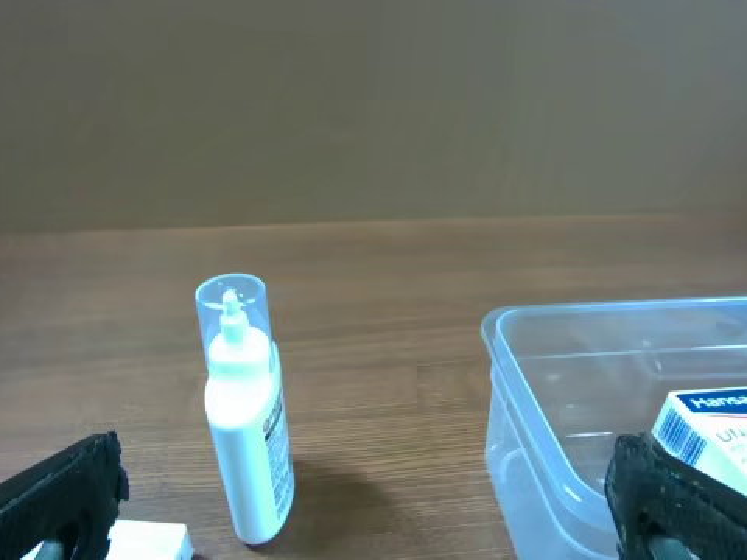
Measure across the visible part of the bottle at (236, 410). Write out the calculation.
Real size ≈ 3.3 cm
Edge pixels: (206, 414), (283, 404)
Size in pixels = sqrt((283 - 206)^2 + (414 - 404)^2) = 78 px
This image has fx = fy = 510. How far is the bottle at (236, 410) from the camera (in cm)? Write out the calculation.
Depth = focal length * real size / size in pixels = 510 * 3.3 / 78 = 21.6 cm
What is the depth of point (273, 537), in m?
0.264
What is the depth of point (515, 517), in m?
0.259
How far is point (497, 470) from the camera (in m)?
0.283
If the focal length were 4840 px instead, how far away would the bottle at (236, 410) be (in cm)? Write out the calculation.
Depth = focal length * real size / size in pixels = 4840 * 3.3 / 78 = 204.8 cm
